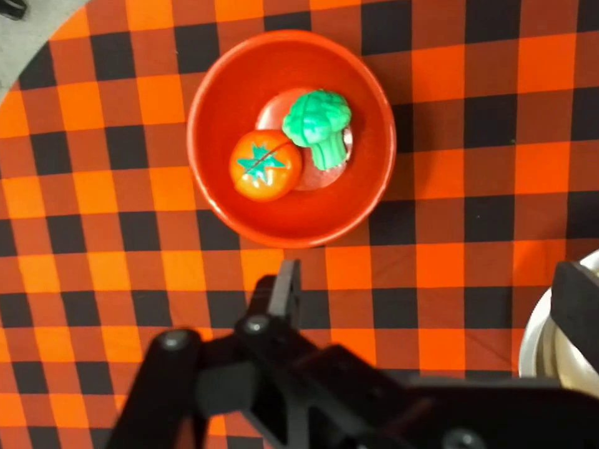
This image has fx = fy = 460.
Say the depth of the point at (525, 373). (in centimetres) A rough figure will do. 32 centimetres
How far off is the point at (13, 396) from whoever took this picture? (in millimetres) 556 millimetres
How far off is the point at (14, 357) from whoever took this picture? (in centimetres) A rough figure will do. 54 centimetres
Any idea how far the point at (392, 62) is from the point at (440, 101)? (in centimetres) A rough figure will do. 5 centimetres
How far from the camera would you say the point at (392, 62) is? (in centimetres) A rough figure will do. 37 centimetres
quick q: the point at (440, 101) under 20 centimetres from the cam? No
